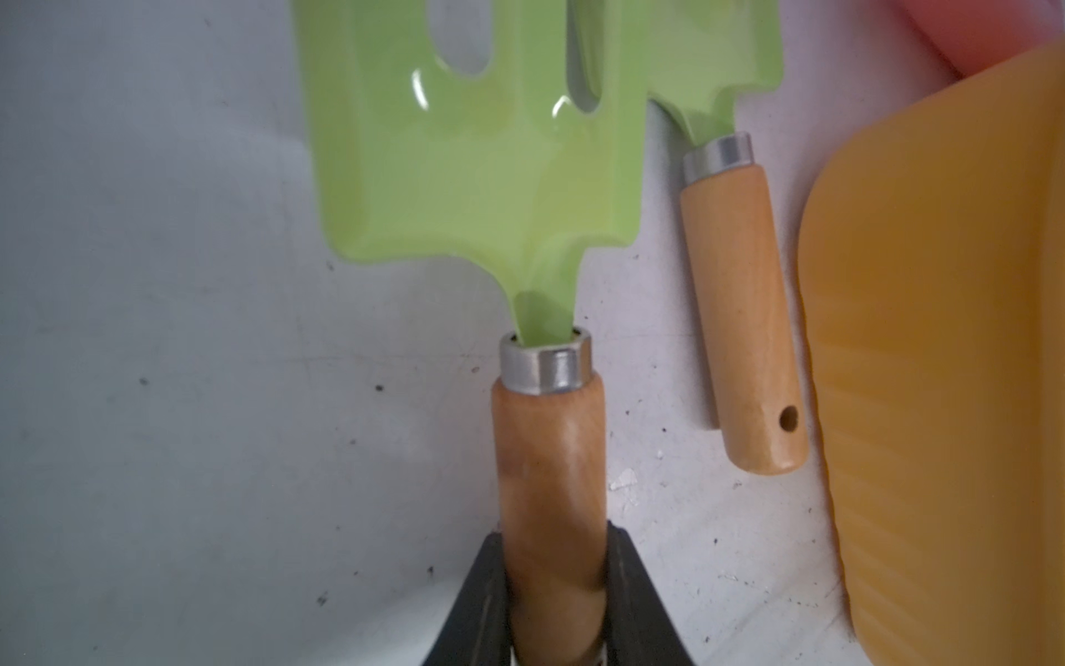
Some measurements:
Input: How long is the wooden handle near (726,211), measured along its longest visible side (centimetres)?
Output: 7.9 cm.
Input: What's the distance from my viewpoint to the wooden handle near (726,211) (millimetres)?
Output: Depth: 97 mm.
